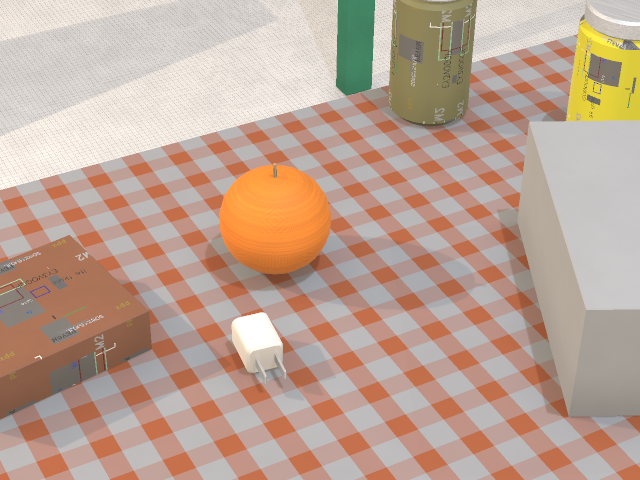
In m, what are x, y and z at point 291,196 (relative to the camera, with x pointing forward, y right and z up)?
(0.939, -0.019, 0.029)

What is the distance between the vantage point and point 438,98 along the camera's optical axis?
3.654ft

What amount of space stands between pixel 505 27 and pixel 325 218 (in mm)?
1833

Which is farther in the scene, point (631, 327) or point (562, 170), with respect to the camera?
point (562, 170)

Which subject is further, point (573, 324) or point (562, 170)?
point (562, 170)

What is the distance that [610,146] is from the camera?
95.6 centimetres

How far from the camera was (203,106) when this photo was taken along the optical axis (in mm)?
2465

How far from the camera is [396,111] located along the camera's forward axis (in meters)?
1.137

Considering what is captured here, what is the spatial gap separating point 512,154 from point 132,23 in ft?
5.624

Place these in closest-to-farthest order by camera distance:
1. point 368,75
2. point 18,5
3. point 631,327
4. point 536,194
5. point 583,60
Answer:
point 631,327 → point 536,194 → point 583,60 → point 368,75 → point 18,5

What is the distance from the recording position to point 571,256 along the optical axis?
0.858 metres

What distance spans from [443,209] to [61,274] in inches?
11.42

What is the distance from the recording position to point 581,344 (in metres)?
0.834

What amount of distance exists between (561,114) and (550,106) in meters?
0.014

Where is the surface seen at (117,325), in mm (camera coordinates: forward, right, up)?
(884, -126, -53)

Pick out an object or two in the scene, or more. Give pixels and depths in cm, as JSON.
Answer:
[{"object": "plug", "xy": [258, 344], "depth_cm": 88.6}]

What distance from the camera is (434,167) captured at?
1.088 metres

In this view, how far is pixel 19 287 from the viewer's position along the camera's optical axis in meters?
0.911
